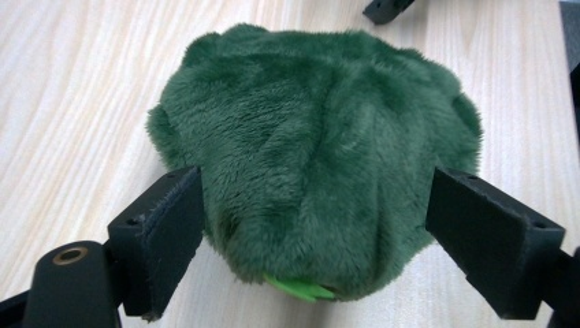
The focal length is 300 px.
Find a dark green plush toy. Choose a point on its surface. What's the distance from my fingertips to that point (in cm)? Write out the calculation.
Where the fingertips would meet: at (315, 183), depth ≈ 11.4 cm
Dark green plush toy: at (316, 119), depth ≈ 11.1 cm
Ahead = object depth - fingertip depth = 11.1 - 11.4 = -0.3 cm
Right of the fingertips ≈ 0.0 cm
Down from the fingertips ≈ -2.4 cm
Distance = √(ahead² + right² + down²) = √((-0.3)² + 0.0² + (-2.4)²) = 2.4 cm
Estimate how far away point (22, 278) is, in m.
0.166
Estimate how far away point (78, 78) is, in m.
0.209
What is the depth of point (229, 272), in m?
0.164
